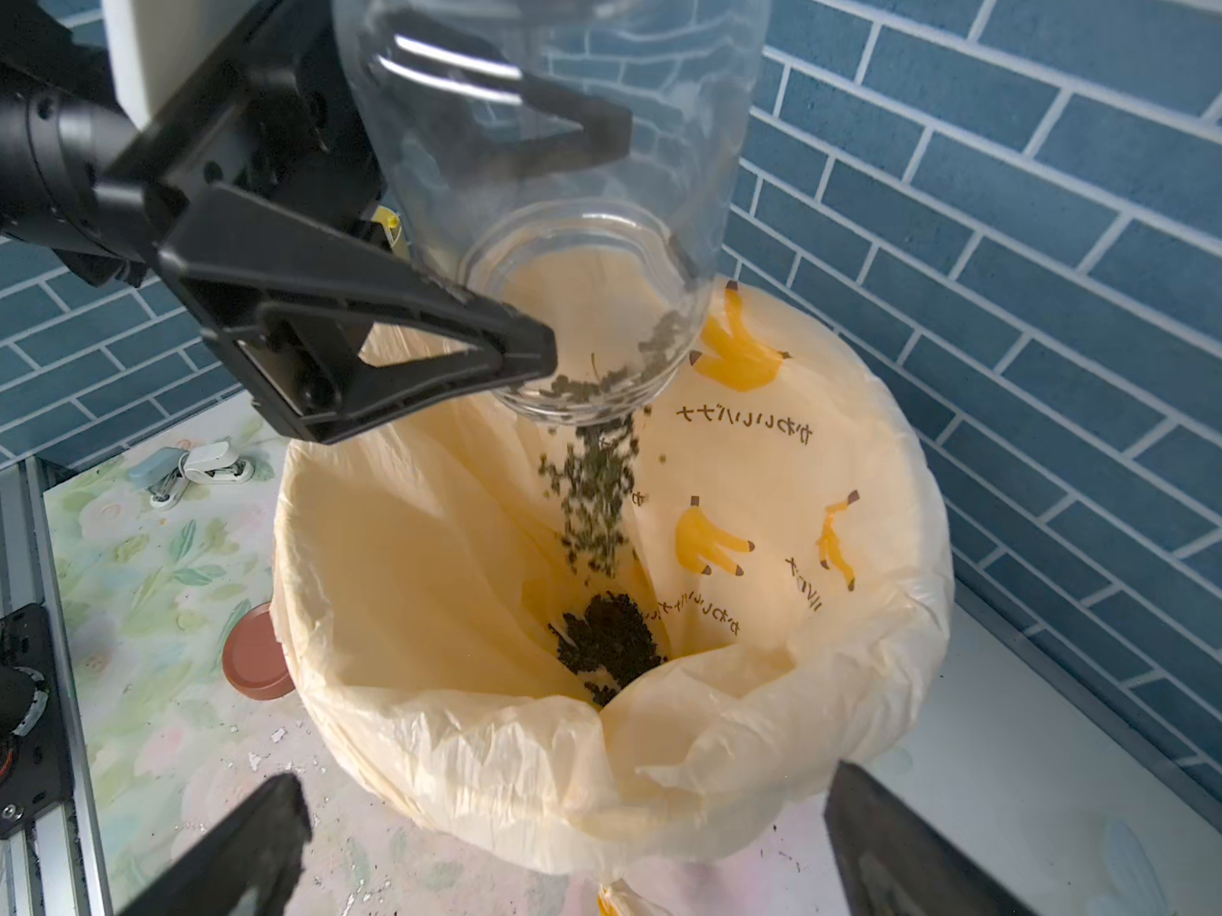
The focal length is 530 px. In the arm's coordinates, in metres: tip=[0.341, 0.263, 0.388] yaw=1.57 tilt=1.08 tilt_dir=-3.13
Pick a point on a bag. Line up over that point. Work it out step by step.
Bag: pixel (785, 578)
Going straight down, the gripper lands at: (559, 828)
Offset right in the picture ≈ 0.140 m
Offset up in the picture ≈ 0.137 m
Picture right, in the arm's axes = (cos(yaw), sin(yaw)) = (cos(1.57), sin(1.57)) = (0.001, 1.000)
Picture up, in the arm's axes = (-sin(yaw), cos(yaw)) = (-1.000, 0.001)
Move = offset right * picture right + offset up * picture up = 0.140 * (0.001, 1.000) + 0.137 * (-1.000, 0.001) = (-0.137, 0.140) m
Goal = tip + move = (0.341, 0.263) + (-0.137, 0.140) = (0.204, 0.403) m
Length of the move = sqrt((-0.137)^2 + 0.140^2) = 0.196 m
Lined up before the move (within 0.02 m)? 0.196 >= 0.02, so no
